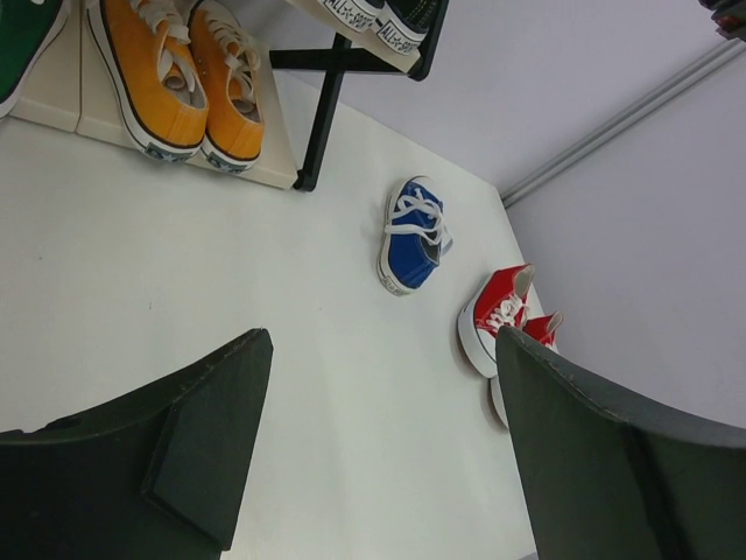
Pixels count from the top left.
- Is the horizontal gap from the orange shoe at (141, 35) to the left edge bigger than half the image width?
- no
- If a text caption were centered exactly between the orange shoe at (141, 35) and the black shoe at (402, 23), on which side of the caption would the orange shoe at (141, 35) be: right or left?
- left
